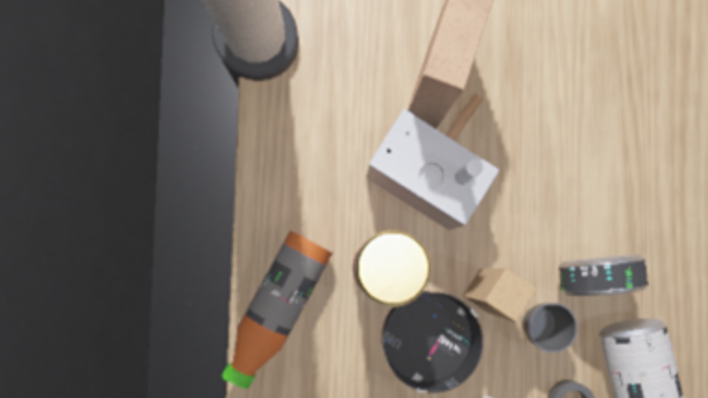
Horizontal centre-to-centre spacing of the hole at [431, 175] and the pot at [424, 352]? 16.3 cm
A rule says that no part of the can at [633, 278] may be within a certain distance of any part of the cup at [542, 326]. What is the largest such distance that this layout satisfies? 1.1 cm
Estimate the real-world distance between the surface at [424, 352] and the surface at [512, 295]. 13.2 cm
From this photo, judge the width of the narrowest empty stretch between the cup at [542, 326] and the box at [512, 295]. 2.6 cm
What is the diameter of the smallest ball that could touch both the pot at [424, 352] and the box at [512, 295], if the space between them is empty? 0.9 cm
